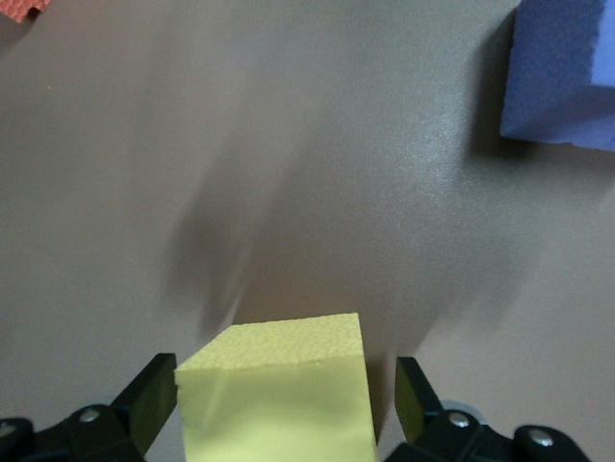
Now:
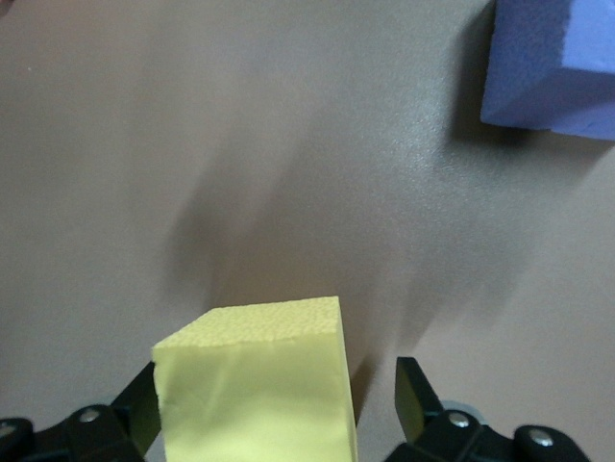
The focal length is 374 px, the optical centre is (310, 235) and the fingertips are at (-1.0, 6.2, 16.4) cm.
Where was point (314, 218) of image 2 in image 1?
[332, 233]
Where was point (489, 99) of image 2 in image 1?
[509, 114]
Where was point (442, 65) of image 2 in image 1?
[460, 80]
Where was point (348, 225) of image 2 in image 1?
[367, 241]
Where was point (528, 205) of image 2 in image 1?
[550, 220]
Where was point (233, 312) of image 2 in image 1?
[252, 330]
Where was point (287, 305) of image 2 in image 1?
[307, 322]
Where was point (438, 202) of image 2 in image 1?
[458, 217]
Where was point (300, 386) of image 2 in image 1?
[324, 406]
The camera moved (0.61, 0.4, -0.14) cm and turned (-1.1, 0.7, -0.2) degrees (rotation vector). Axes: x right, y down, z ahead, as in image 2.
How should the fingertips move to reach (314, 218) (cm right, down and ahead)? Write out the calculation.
In image 1: (332, 233)
Lens distortion: small
Corrected for the turn = (332, 233) rotated by (1.1, -0.7, 0.2) degrees = (327, 226)
Parallax in x = 327 − 314 = 13 px
Pixels from centre = 327 − 310 = 17 px
Depth = (focal length × move right − pixels from centre × move ahead) ÷ parallax = (374 × 0.61 − 17 × (-0.14)) ÷ 13 = (228.14 − (-2.38)) ÷ 13 = 230.52 ÷ 13 = 17.7 cm
Right of the camera = (x − centre x) × depth ÷ focal length = (314 − 310) × 17.7 ÷ 374 = 0.2 cm
Down from the camera = (y − centre y) × depth ÷ focal length = (218 − 235) × 17.7 ÷ 374 = -0.8 cm
Offset = (right, down, depth) − fingertips = (0.2, -0.8, 17.7) − (-1.0, 6.2, 16.4) = (1.2, -7.0, 1.3) cm
Is that point where the fingertips would close? no
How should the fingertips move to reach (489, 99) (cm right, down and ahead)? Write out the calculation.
In image 1: (509, 114)
Lens distortion: small
Corrected for the turn = (509, 114) rotated by (1.1, -0.7, 0.2) degrees = (505, 108)
Parallax in x = 505 − 489 = 16 px
Pixels from centre = 505 − 310 = 195 px
Depth = (focal length × move right − pixels from centre × move ahead) ÷ parallax = (374 × 0.61 − 195 × (-0.14)) ÷ 16 = (228.14 − (-27.3)) ÷ 16 = 255.44 ÷ 16 = 16.0 cm
Right of the camera = (x − centre x) × depth ÷ focal length = (489 − 310) × 16.0 ÷ 374 = 7.7 cm
Down from the camera = (y − centre y) × depth ÷ focal length = (99 − 235) × 16.0 ÷ 374 = -5.8 cm
Offset = (right, down, depth) − fingertips = (7.7, -5.8, 16.0) − (-1.0, 6.2, 16.4) = (8.7, -12.0, -0.4) cm
Is that point where the fingertips would close? no
